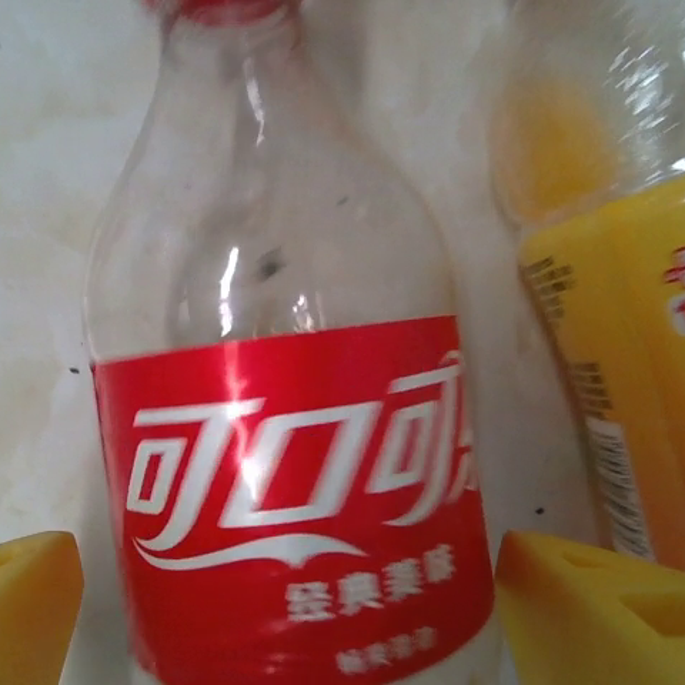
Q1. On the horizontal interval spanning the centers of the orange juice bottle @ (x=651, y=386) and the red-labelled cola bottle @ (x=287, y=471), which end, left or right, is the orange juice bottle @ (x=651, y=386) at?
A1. right

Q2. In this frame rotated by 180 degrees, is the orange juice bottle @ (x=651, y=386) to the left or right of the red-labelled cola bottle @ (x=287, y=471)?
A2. left

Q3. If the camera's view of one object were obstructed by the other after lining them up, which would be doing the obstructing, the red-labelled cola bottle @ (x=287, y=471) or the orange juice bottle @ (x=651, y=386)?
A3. the red-labelled cola bottle

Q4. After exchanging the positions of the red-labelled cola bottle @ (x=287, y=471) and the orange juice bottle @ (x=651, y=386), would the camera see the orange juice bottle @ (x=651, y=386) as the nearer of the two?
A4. yes

